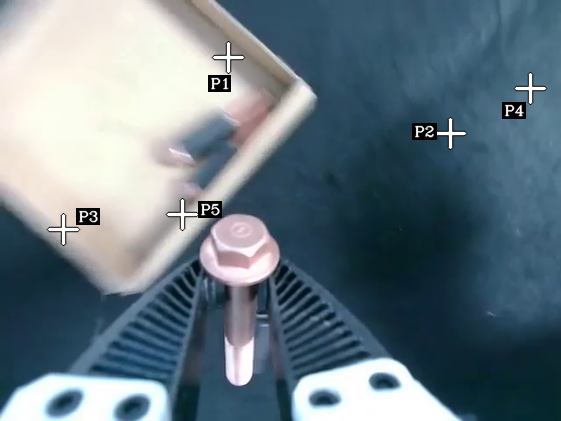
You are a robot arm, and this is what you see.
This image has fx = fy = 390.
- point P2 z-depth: 25.4cm
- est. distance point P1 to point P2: 15.4cm
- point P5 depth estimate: 28.1cm
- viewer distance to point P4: 24.7cm
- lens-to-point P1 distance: 26.7cm
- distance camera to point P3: 29.1cm
